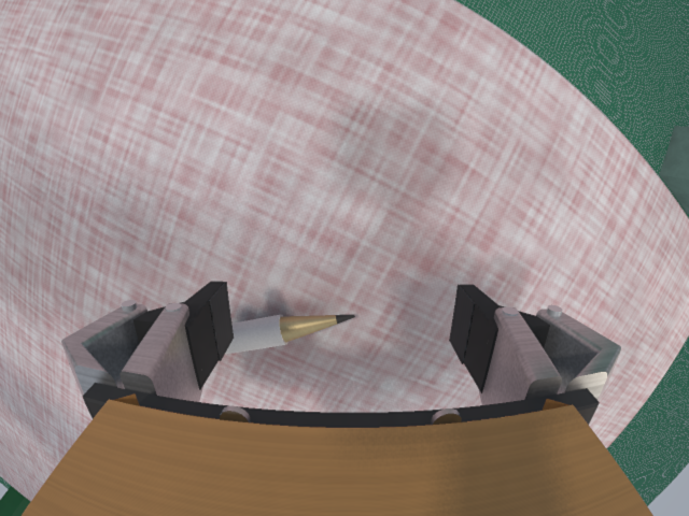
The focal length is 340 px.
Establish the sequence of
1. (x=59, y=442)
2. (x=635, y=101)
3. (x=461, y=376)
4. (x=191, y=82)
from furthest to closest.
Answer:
(x=635, y=101) → (x=59, y=442) → (x=461, y=376) → (x=191, y=82)

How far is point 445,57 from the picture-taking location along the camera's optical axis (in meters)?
0.124

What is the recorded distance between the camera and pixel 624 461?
152.1 centimetres

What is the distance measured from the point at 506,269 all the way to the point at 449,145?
0.066 meters

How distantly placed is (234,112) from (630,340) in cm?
27.2

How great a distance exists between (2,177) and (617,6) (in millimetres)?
1786

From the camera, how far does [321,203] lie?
0.143 metres

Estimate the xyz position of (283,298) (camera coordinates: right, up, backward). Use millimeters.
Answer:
(-28, -19, -155)

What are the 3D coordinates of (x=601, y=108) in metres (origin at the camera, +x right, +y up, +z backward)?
(0.958, 0.561, -0.918)

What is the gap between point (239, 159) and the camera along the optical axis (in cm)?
13.7

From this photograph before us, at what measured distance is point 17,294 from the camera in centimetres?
15.4

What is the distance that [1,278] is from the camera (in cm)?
15.1

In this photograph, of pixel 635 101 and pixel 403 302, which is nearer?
pixel 403 302

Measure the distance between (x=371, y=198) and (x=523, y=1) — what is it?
1.258 metres

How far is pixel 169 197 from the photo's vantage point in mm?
140

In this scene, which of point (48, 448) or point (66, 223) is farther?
point (48, 448)

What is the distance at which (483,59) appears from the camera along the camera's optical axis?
124mm
